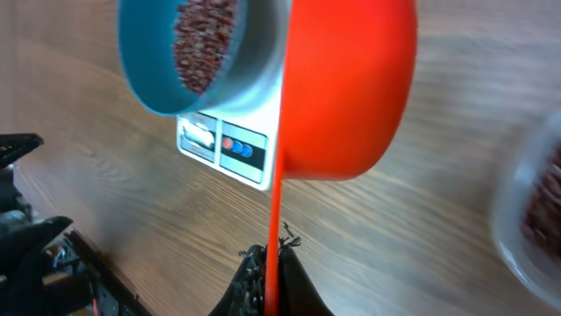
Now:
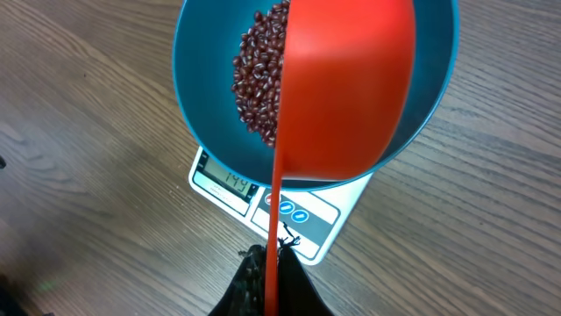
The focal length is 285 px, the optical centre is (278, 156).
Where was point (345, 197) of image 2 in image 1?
[269, 125]
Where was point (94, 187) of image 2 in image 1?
[133, 173]
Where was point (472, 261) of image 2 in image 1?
[383, 153]
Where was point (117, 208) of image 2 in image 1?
[148, 184]
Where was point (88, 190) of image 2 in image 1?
[130, 176]
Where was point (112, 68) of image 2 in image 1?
[128, 84]
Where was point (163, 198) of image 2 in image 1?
[171, 168]
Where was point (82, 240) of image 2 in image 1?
[133, 215]
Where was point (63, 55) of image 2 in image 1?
[102, 86]
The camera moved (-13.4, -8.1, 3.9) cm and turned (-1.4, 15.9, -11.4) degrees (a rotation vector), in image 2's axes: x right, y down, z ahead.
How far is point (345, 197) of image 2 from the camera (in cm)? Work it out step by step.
Match in image 1: (269, 125)
Lens distortion: small
Corrected for the turn = (269, 125) rotated by (1.4, -15.9, 11.4) degrees = (195, 107)
Parallax in x = 195 - 345 = -150 px
Pixels from centre = 195 - 278 = -83 px
Depth = (focal length * move right - pixels from centre * move ahead) / parallax = (285 * (-13.4) - (-83) * 3.9) / (-150) = (-3819 - (-323.7)) / (-150) = -3495.3 / (-150) = 23.3 cm
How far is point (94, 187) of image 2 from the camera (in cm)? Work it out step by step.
Match in image 1: (133, 173)
Lens distortion: small
Corrected for the turn = (133, 173) rotated by (1.4, -15.9, 11.4) degrees = (14, 125)
Parallax in x = 14 - 94 = -80 px
Pixels from centre = 14 - 278 = -264 px
Depth = (focal length * move right - pixels from centre * move ahead) / parallax = (285 * (-13.4) - (-264) * 3.9) / (-80) = (-3819 - (-1029.6)) / (-80) = -2789.4 / (-80) = 34.9 cm
